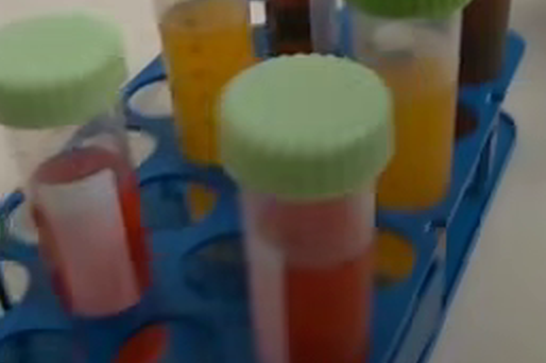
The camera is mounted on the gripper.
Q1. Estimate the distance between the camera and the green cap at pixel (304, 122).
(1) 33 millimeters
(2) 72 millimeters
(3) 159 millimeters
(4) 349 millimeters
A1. 3

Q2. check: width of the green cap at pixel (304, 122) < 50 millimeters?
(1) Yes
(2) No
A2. 1

